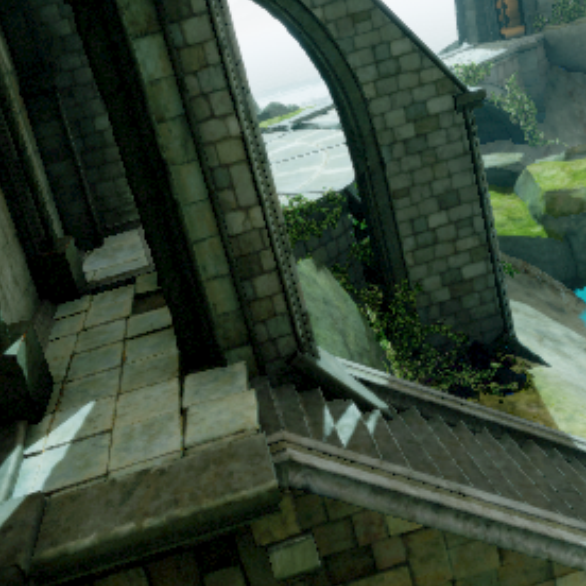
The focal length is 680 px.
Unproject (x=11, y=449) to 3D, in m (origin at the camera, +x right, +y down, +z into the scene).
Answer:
(-3.18, 1.69, 7.79)

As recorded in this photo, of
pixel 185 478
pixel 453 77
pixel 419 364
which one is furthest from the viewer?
pixel 419 364

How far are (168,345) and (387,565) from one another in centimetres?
398

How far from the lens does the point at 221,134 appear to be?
772cm

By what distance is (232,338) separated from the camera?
28.2ft

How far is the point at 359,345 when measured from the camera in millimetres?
12242

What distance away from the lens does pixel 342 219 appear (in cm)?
1443

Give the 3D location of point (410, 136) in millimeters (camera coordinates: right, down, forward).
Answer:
(2116, -2901, 12245)

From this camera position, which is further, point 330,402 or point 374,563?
point 330,402

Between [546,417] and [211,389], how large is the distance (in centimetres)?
659

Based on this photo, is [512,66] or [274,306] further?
[512,66]

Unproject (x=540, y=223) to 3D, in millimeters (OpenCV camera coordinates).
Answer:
(6352, -1928, 18077)

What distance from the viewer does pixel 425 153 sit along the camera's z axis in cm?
1240

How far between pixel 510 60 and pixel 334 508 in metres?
25.5

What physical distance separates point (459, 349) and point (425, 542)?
6.85 m

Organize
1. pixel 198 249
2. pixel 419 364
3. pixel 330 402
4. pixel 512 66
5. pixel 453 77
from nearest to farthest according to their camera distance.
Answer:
pixel 198 249 → pixel 330 402 → pixel 453 77 → pixel 419 364 → pixel 512 66

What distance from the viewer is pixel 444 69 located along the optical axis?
11.9m

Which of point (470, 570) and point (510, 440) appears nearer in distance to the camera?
point (470, 570)

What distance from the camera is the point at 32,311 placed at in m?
11.4

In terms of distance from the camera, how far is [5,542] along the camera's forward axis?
618cm

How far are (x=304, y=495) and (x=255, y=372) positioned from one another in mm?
2151

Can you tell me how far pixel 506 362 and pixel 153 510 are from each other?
8.54m

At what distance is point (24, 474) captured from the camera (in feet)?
24.7
